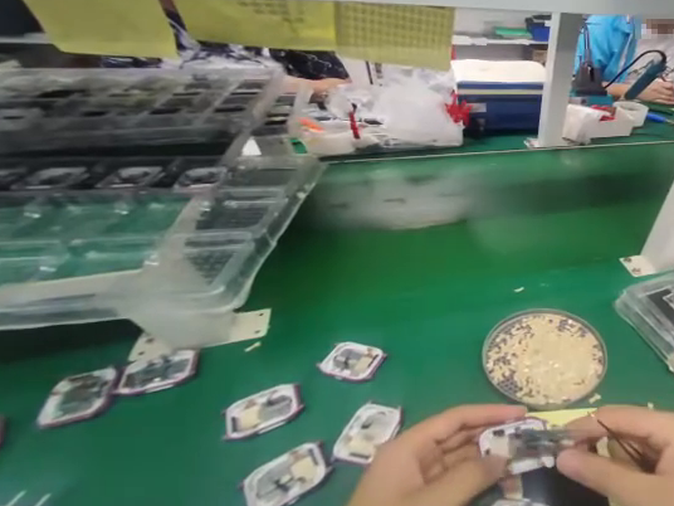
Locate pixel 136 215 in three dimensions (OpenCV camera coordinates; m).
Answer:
(-0.147, -0.046, 0.438)

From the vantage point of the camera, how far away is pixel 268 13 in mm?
565

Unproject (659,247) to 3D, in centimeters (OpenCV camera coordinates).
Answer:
(34.3, 0.5, 35.9)

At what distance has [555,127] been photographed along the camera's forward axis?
0.639 metres

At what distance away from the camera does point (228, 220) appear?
1.348ft

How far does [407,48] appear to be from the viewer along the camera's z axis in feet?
1.820

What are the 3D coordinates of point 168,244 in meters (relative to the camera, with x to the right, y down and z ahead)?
(-0.111, -0.013, 0.388)

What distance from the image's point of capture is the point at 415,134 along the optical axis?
72.5cm

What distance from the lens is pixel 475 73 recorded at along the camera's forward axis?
73.8 centimetres

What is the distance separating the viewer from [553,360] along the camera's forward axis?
347 millimetres

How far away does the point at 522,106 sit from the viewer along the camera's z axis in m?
0.712

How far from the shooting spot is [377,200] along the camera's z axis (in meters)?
0.685
